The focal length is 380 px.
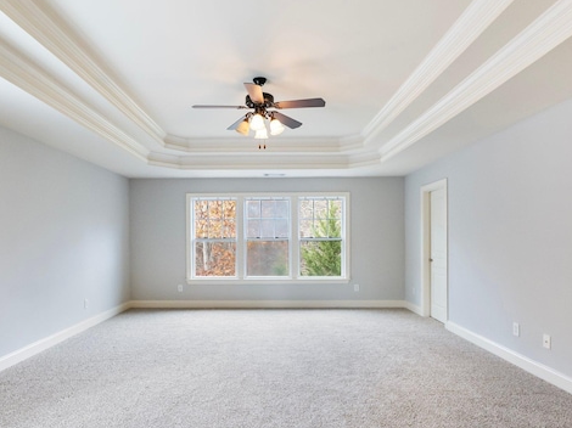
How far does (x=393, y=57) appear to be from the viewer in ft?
10.4

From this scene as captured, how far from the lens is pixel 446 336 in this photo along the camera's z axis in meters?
4.73

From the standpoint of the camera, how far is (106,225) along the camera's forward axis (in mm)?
5655

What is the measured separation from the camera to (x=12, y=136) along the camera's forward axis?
3646 millimetres

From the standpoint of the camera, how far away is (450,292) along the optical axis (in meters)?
5.08

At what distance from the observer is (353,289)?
670 cm

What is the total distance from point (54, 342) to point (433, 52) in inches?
191

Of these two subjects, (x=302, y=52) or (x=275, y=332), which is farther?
(x=275, y=332)

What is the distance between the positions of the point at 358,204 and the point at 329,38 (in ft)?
13.8

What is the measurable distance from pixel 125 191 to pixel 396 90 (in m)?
4.75

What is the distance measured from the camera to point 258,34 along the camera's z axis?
277 centimetres

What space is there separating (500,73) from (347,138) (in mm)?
2888

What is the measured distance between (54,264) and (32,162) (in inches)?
46.8

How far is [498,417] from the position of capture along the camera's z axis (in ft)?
8.33

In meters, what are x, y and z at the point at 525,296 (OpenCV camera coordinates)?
(2.23, 0.78, 3.63)

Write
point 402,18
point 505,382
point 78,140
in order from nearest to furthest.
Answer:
point 402,18 < point 505,382 < point 78,140

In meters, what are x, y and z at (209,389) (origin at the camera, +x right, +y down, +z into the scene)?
(-0.62, 1.44, 2.94)

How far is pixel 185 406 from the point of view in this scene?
2621mm

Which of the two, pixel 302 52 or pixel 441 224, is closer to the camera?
pixel 302 52

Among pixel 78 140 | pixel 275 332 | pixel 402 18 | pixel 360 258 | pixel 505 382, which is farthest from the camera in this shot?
pixel 360 258

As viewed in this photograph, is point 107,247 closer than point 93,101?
No

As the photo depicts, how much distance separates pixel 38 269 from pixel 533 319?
4992 mm

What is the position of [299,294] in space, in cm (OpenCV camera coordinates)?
(24, 146, 666)
